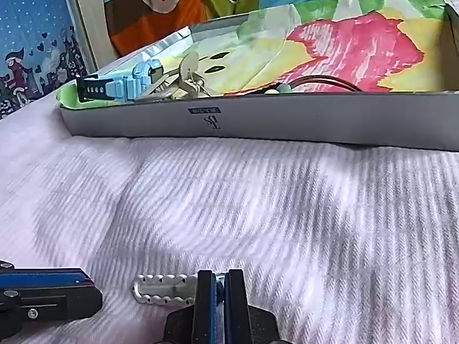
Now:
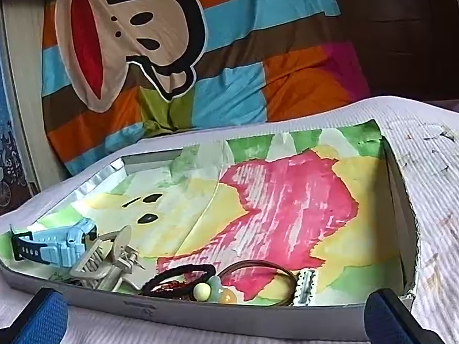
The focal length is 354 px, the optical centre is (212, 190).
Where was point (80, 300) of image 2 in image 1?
[144, 124]
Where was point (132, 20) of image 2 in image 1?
out of view
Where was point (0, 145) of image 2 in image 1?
[63, 48]
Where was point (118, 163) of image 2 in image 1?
[185, 31]
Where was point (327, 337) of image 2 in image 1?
[398, 140]
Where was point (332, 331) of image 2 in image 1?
[405, 126]
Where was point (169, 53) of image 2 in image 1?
out of view
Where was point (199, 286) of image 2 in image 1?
[268, 91]
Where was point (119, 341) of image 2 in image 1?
[181, 154]
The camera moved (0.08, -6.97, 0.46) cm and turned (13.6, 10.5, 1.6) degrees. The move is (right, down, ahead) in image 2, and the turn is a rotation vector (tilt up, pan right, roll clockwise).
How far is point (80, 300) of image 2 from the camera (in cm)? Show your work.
Match in image 1: (144, 124)
Lens distortion: too large to triangulate
Depth ≈ 24.4 cm
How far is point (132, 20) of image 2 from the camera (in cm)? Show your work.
Match in image 1: out of view, so can't triangulate
Depth ≈ 139.3 cm
